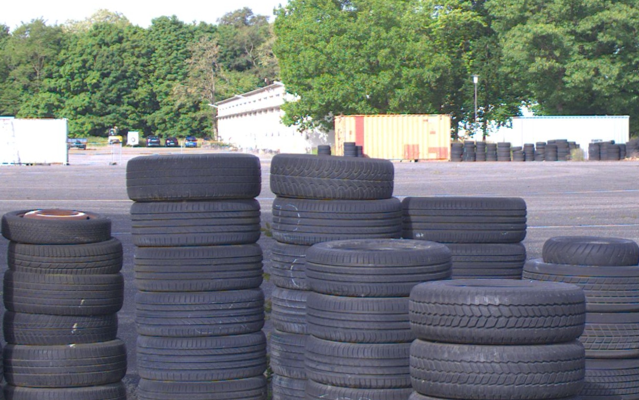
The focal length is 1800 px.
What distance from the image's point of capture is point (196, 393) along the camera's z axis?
28.7 ft

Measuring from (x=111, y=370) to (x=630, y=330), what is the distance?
2540 millimetres

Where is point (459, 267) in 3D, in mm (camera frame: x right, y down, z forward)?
(694, 332, 8877)

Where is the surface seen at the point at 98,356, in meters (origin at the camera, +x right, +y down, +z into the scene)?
(-1.07, 0.75, 8.71)

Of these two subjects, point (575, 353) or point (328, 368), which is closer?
point (575, 353)

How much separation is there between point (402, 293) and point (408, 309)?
9cm

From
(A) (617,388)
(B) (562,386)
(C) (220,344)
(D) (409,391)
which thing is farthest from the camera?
(C) (220,344)

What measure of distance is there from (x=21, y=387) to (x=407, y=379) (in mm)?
2322

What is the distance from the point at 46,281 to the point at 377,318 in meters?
2.10

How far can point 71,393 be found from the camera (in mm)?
8700

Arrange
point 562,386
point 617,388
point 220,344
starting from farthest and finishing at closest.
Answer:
point 220,344 > point 617,388 > point 562,386

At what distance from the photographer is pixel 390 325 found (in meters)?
7.28

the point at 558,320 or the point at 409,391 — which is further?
the point at 409,391

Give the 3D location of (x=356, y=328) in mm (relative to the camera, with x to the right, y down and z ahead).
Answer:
(153, 520, 7350)

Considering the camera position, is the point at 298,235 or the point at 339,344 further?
the point at 298,235

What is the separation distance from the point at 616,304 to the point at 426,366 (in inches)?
58.2

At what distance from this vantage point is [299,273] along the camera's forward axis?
8.81 meters

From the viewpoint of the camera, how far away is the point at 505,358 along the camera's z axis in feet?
21.6

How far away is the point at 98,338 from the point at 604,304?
249 centimetres

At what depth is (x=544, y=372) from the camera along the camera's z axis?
6.58 m

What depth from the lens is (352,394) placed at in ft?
24.1

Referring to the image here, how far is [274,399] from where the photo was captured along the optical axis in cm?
884

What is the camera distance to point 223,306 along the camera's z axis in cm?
873
